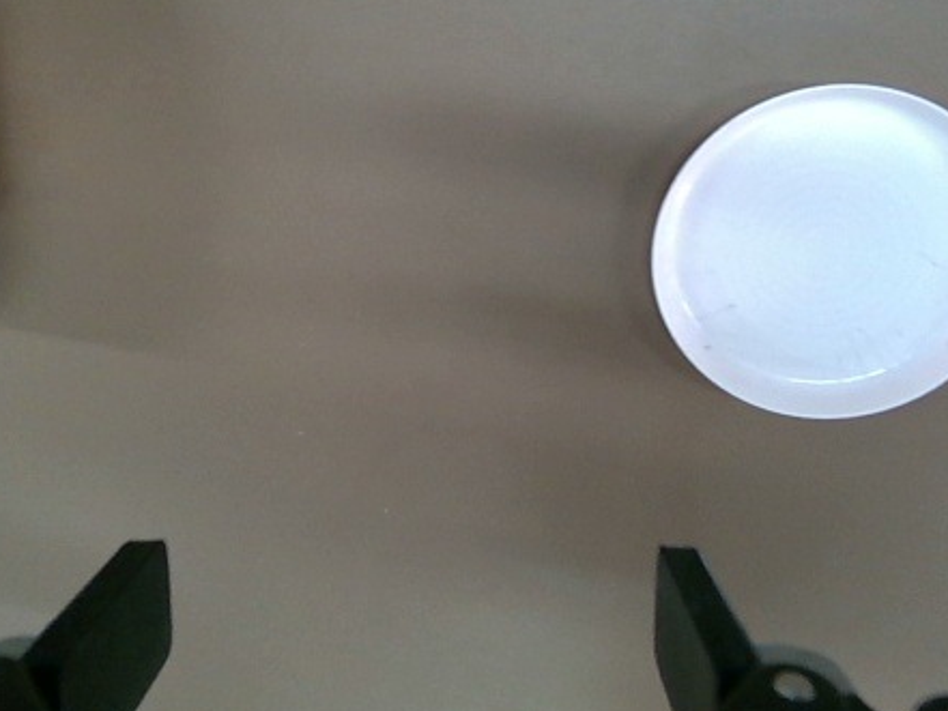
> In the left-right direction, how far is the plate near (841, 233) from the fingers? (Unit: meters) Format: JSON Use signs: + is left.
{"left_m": -0.210}
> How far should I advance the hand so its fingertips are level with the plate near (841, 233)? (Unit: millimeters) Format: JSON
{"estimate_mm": 287}
